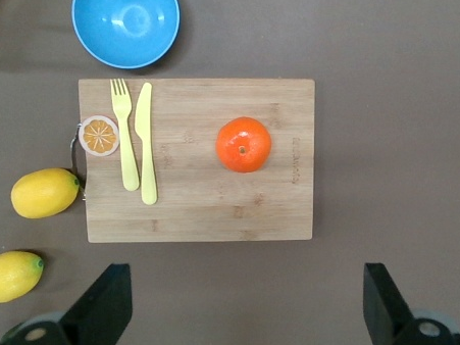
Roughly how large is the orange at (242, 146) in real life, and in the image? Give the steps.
Real size ~ 7.3 cm
Edge pixels: (234, 171), (252, 118)
Size in pixels = sqrt((252 - 234)**2 + (171 - 118)**2) = 56 px
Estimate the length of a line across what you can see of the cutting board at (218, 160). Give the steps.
Real size ~ 32.2 cm
Edge pixels: (87, 160), (312, 160)
Size in pixels = 312 - 87 = 225 px
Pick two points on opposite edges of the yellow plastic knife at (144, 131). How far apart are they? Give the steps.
Real size ~ 16.8 cm
Edge pixels: (142, 87), (148, 204)
Size in pixels = sqrt((148 - 142)**2 + (204 - 87)**2) = 117 px
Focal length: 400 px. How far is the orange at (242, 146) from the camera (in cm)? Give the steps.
Depth = focal length * real size / size in pixels = 400 * 7.3 / 56 = 52.1 cm
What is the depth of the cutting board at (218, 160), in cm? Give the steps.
Depth = focal length * real size / size in pixels = 400 * 32.2 / 225 = 57.2 cm
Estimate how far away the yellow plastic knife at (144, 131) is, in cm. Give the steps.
Depth = focal length * real size / size in pixels = 400 * 16.8 / 117 = 57.4 cm
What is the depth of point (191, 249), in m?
0.60
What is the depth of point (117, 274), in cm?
13.9
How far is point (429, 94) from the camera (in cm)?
58.8
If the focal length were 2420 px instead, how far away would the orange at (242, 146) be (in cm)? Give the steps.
Depth = focal length * real size / size in pixels = 2420 * 7.3 / 56 = 315.5 cm
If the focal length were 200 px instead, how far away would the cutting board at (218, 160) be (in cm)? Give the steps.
Depth = focal length * real size / size in pixels = 200 * 32.2 / 225 = 28.6 cm
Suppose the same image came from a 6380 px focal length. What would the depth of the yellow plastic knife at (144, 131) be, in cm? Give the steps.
Depth = focal length * real size / size in pixels = 6380 * 16.8 / 117 = 916.1 cm
